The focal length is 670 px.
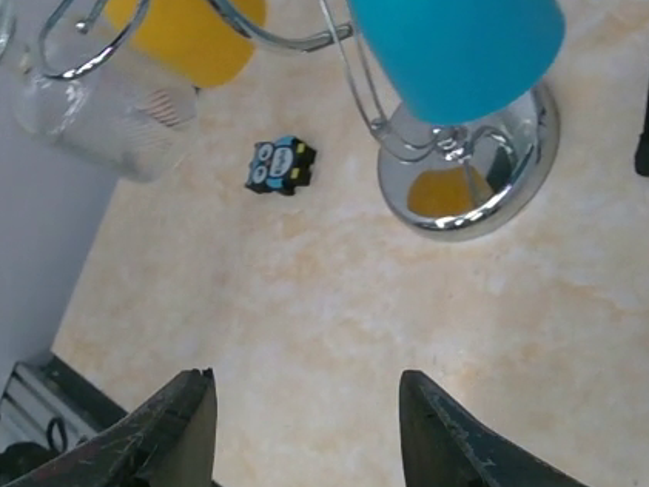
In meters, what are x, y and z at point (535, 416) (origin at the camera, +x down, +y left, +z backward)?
(0.114, -0.138, -0.430)

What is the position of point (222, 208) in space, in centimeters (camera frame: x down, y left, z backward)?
(-3.5, 10.6, -70.0)

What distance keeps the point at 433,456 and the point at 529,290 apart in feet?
1.242

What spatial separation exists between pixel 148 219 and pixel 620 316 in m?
0.536

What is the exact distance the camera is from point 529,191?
48.0 centimetres

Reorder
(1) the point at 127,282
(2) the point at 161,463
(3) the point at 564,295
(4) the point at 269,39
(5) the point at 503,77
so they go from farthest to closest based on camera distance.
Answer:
1. (1) the point at 127,282
2. (3) the point at 564,295
3. (4) the point at 269,39
4. (5) the point at 503,77
5. (2) the point at 161,463

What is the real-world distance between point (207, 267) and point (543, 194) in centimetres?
35.1

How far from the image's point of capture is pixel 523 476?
0.085 metres

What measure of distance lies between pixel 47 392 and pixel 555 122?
2.139ft

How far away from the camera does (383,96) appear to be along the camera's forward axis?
1.990ft

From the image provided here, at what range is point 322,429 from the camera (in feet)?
1.749

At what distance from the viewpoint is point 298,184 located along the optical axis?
633mm

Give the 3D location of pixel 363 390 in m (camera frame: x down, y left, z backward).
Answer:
(0.117, -0.030, -0.521)

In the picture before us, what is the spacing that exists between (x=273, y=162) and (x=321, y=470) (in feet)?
0.948

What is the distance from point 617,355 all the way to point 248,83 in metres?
0.485

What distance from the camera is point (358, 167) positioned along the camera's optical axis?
59.9 centimetres

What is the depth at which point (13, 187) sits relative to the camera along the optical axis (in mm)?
816

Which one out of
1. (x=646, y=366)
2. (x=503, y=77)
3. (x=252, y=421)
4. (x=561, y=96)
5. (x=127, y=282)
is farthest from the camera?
(x=127, y=282)

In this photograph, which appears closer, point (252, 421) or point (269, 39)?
point (269, 39)

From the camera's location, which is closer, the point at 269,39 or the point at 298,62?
the point at 269,39

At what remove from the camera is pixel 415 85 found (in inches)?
12.02

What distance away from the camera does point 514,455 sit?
0.307ft
